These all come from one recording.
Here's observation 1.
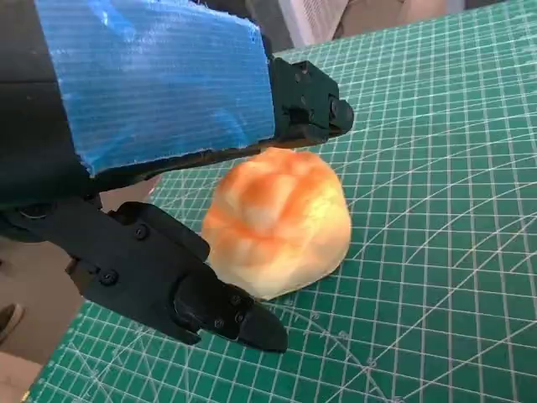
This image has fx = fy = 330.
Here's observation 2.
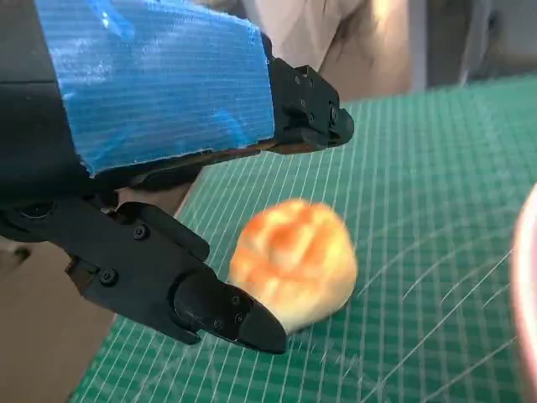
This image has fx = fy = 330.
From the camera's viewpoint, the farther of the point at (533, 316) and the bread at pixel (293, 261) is the bread at pixel (293, 261).
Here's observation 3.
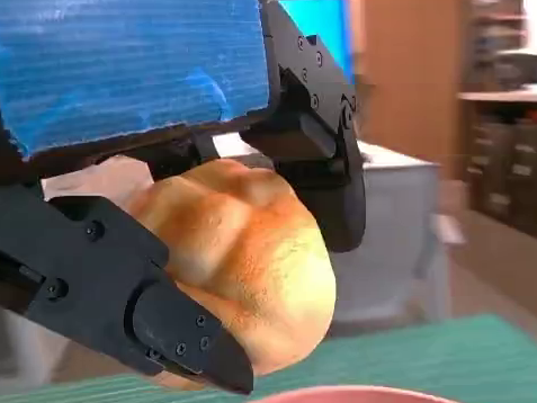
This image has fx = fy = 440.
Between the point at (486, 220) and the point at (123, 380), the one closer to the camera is the point at (123, 380).
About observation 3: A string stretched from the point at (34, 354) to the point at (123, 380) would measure 125.7 cm.
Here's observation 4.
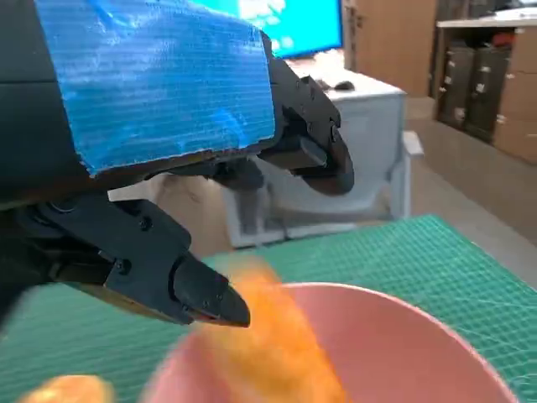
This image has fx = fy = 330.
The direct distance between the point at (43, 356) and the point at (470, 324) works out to 43.6 cm.
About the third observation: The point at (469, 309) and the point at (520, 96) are 142.0 cm apart.
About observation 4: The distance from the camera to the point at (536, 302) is 33.2 cm.
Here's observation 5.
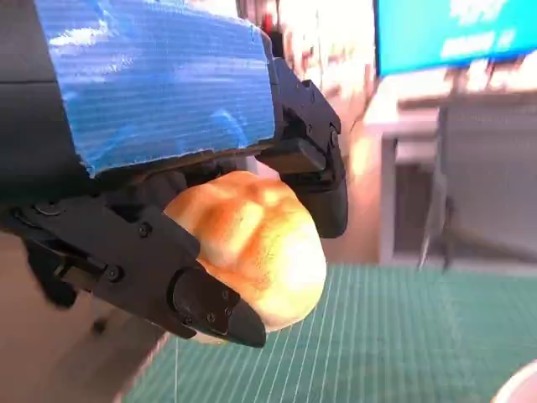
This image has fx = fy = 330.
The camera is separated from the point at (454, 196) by 90.8 cm.
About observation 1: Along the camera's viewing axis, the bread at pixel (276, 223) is 13.7 cm out.
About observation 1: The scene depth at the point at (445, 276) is 14.7 cm.
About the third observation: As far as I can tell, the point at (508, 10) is 307.0 cm from the camera.
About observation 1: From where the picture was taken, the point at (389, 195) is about 18.4 cm away.
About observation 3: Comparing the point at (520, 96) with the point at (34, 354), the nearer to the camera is the point at (34, 354).
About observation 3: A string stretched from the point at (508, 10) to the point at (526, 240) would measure 161.8 cm.
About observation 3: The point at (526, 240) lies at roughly 270.1 cm from the camera.
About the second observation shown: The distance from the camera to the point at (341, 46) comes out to 218.5 cm.
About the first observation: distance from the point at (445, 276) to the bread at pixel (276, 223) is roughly 8.0 cm
